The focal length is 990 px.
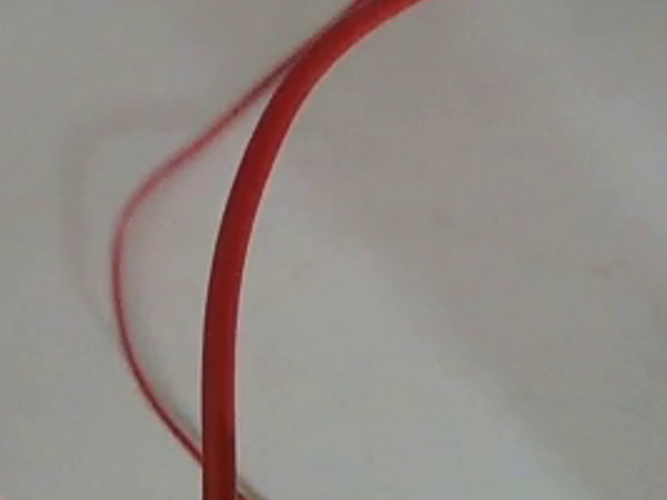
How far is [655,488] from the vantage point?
0.272 metres

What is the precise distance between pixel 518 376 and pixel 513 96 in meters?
0.079

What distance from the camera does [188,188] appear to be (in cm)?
32.7

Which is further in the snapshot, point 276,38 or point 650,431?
point 276,38

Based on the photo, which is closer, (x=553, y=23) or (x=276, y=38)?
(x=553, y=23)

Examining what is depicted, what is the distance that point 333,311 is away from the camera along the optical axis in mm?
307

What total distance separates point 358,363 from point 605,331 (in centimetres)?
7.2

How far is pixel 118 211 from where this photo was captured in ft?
1.109

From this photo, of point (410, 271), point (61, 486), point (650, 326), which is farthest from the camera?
point (61, 486)

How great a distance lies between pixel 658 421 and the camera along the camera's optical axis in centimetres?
27.1

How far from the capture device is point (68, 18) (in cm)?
34.7

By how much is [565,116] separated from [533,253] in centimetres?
3.9

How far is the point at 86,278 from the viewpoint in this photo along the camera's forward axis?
0.343m

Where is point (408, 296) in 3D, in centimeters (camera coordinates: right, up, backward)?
(2.2, -1.4, -29.8)

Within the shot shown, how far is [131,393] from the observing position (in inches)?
13.23

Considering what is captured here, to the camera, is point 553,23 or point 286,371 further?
point 286,371

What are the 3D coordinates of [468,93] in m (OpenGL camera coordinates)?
(0.038, 0.045, -0.291)

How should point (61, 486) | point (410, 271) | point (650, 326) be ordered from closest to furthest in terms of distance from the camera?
point (650, 326)
point (410, 271)
point (61, 486)

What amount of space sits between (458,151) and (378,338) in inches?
2.39

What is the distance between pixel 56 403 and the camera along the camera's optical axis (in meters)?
0.349

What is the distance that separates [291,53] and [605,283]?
0.387ft

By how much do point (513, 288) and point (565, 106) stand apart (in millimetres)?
53

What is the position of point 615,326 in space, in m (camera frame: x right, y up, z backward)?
(0.075, -0.020, -0.275)
